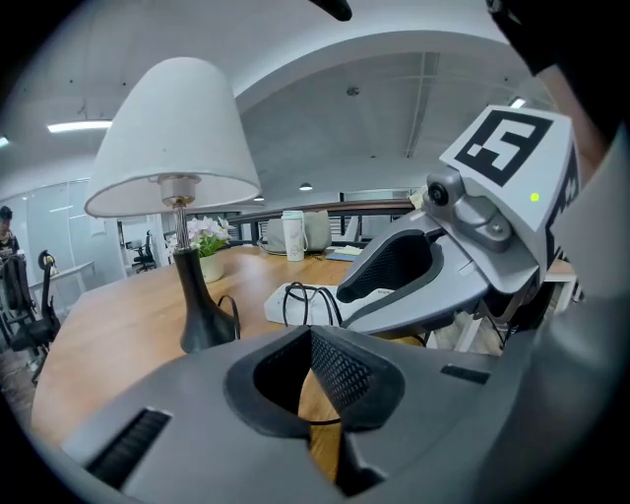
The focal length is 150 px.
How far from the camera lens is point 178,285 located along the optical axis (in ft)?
1.152

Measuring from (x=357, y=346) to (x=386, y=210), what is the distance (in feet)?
2.461

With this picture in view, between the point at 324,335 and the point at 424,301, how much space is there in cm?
6.5

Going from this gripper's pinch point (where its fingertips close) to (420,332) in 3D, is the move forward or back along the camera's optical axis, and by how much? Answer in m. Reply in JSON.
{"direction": "back", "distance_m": 0.038}

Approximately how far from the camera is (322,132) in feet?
10.420

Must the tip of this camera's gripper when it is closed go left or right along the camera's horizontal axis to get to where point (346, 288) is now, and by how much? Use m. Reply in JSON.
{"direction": "right", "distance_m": 0.022}

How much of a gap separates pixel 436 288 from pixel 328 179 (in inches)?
232.76

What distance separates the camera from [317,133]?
319.7 cm

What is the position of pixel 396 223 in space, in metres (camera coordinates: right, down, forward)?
(0.078, -0.027, 0.129)

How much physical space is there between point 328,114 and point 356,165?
7.737 feet

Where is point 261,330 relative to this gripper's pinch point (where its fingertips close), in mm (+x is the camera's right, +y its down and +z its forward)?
(-87, 66, 95)

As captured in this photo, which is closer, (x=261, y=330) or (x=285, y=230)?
(x=261, y=330)

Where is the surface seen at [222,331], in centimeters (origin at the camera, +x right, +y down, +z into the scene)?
(-12.9, 11.2, 17.8)

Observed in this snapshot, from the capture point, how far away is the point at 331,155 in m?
4.314

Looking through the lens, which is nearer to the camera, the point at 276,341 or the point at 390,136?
the point at 276,341

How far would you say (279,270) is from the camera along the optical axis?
1.568 ft

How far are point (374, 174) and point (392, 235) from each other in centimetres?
571.4

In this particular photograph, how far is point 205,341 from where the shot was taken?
156 mm

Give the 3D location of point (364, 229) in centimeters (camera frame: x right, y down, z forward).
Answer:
(200.3, -88.6, 557.9)

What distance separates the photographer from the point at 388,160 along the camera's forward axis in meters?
4.197

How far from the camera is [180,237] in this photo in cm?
15.0

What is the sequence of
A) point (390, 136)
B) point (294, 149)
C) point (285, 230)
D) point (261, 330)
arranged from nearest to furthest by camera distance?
point (261, 330) → point (285, 230) → point (390, 136) → point (294, 149)

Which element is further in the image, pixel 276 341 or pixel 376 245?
pixel 376 245

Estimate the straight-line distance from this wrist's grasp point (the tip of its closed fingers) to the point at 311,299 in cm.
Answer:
12.0

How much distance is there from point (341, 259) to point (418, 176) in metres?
5.861

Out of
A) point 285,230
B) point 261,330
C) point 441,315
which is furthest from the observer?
point 285,230

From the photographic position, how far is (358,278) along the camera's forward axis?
0.130 meters
